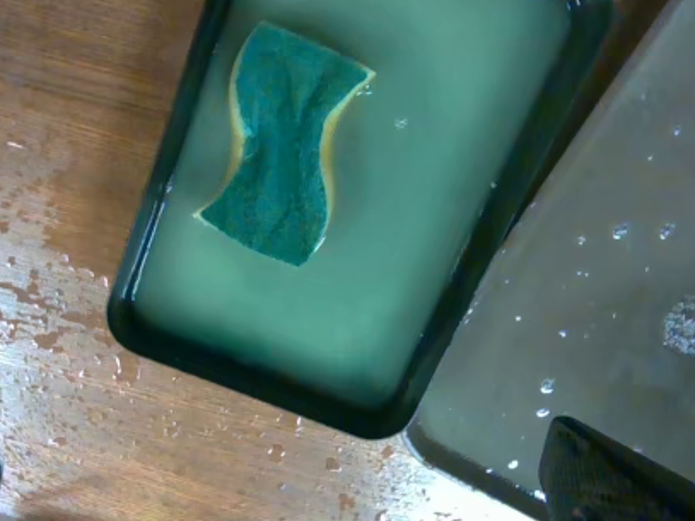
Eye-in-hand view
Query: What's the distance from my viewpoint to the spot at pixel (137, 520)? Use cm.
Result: 37.7 centimetres.
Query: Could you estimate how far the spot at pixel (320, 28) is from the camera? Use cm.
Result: 30.5 centimetres.
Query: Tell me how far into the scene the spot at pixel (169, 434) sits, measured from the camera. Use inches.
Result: 14.3 inches.
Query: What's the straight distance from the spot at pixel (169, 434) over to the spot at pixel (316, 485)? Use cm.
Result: 10.6 centimetres.
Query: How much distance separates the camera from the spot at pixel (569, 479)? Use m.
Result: 0.092 metres.
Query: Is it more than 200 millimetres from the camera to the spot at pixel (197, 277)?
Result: Yep.
